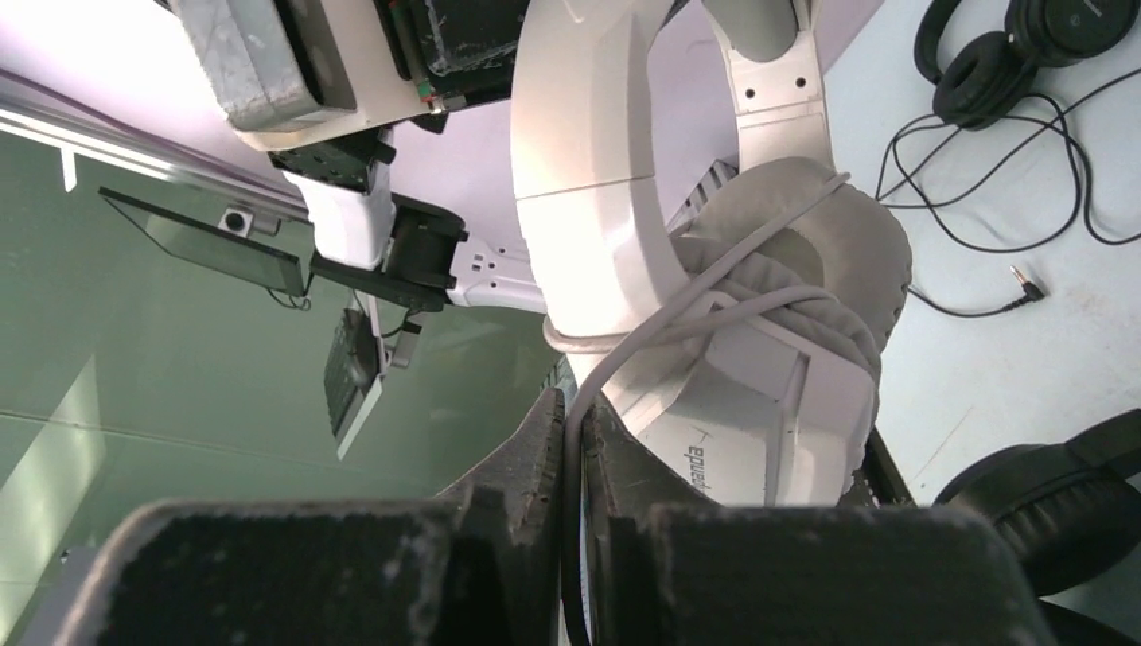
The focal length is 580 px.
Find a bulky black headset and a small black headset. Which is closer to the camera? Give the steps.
Bulky black headset: at (1063, 524), depth ≈ 27.1 cm
Small black headset: at (982, 84), depth ≈ 42.0 cm
Comparison: 27.1 < 42.0
Closer: bulky black headset
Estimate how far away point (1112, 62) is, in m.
0.388
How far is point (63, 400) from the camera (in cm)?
130.3
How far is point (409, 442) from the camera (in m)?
1.632
